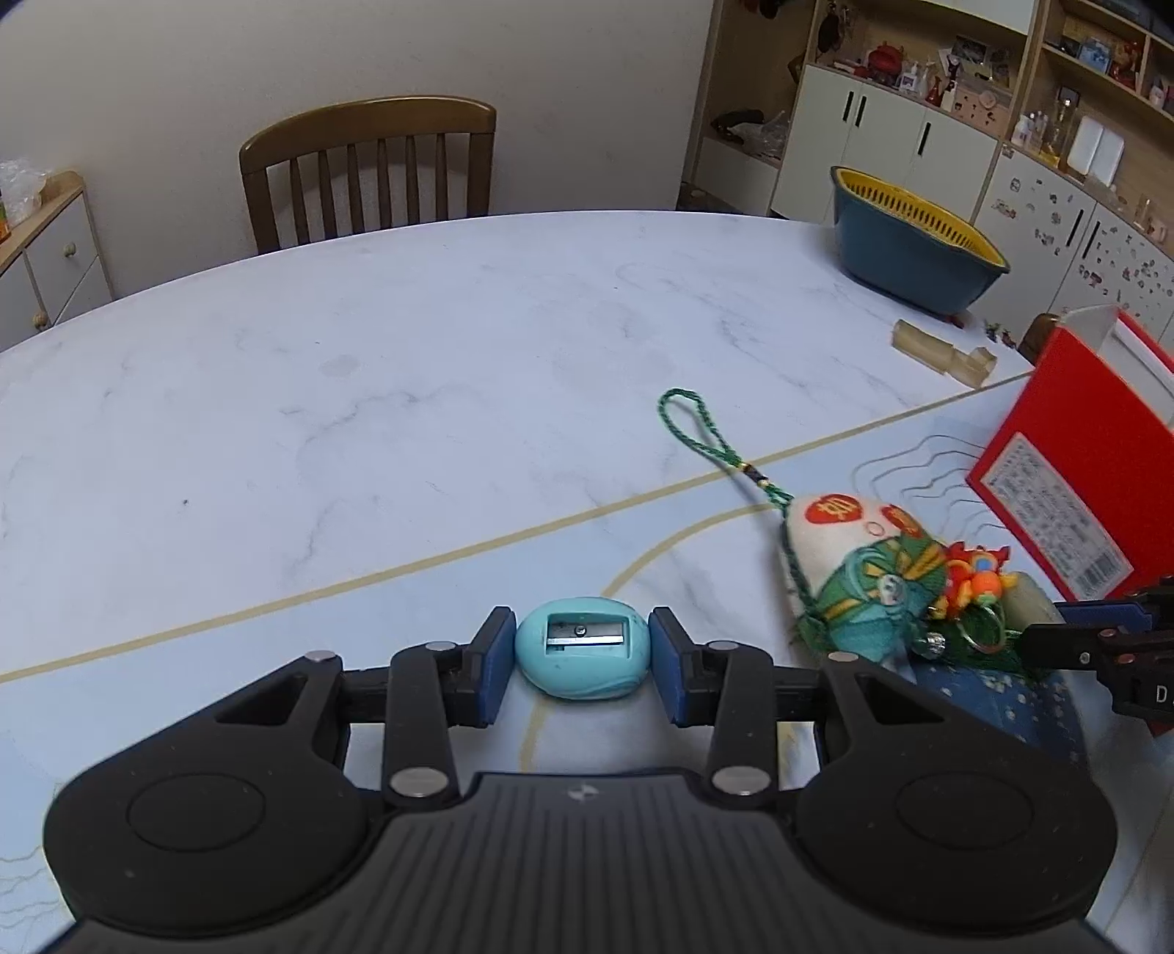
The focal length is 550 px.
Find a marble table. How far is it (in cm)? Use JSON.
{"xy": [439, 366], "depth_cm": 26.5}
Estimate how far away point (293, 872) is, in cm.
4.1
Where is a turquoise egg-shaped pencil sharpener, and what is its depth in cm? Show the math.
Location: (582, 654)
Endpoints: (583, 597), (583, 701)
Span in pixels = 701 - 597 = 104 px
Real span: about 2.8 cm
Distance from the camera = focal length * real span / span in pixels = 550 * 2.8 / 104 = 14.8 cm
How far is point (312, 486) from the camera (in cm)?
20.6
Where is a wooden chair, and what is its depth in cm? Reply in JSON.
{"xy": [370, 120], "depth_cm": 73.4}
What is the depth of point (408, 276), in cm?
32.6
